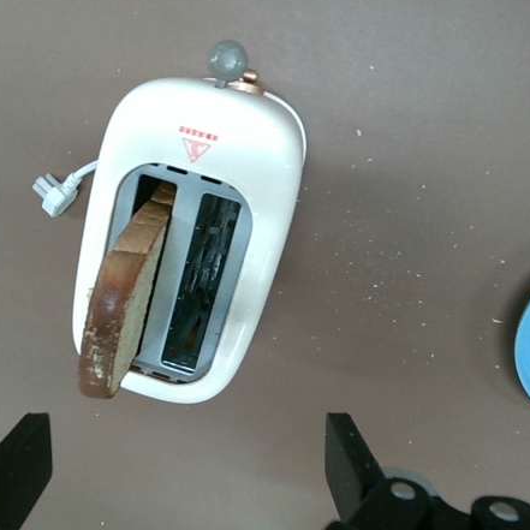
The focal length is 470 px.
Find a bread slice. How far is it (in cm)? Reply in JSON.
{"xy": [120, 301], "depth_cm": 23.9}
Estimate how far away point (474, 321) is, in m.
0.451
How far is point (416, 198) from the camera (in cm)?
42.5
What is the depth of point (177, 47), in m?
0.418
